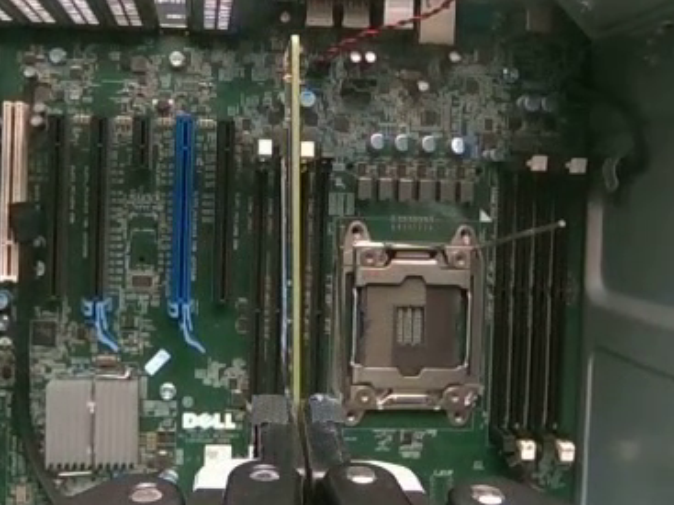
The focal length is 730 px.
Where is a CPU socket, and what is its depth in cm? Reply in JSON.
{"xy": [410, 296], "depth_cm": 36.6}
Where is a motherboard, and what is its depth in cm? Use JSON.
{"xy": [129, 186], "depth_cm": 36.0}
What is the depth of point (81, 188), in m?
0.36
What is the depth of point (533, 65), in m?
0.37
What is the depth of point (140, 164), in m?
0.35
